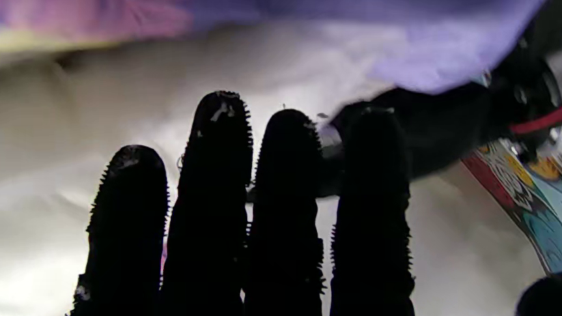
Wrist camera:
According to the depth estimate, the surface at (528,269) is 0.949m from the camera.
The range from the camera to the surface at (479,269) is 0.940m.
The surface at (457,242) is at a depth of 0.976m.
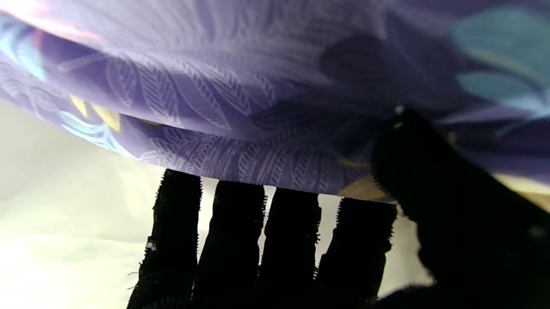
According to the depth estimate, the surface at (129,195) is 0.519m from the camera.
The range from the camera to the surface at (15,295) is 0.443m.
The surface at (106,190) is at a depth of 0.489m.
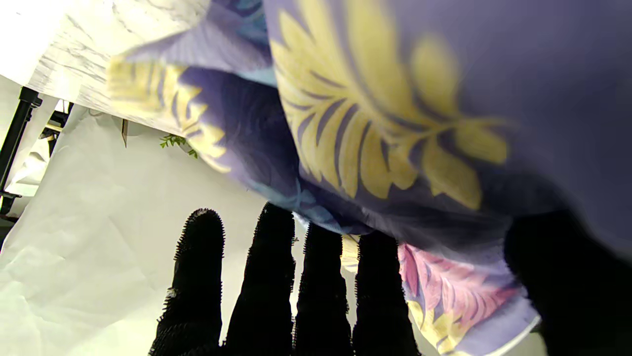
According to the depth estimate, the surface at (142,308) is 0.548m from the camera.
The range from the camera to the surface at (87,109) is 0.603m.
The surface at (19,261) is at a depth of 0.540m.
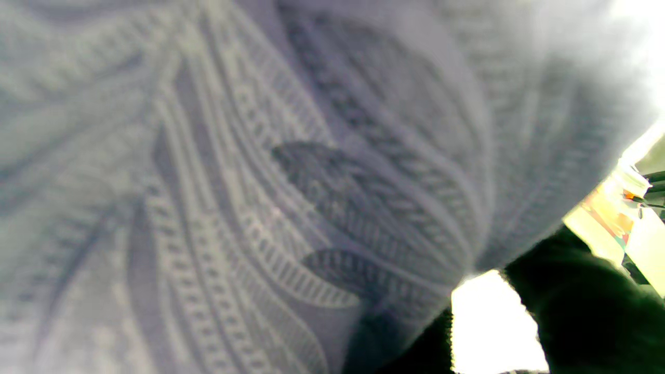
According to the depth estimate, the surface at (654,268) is 1.262m from the camera.
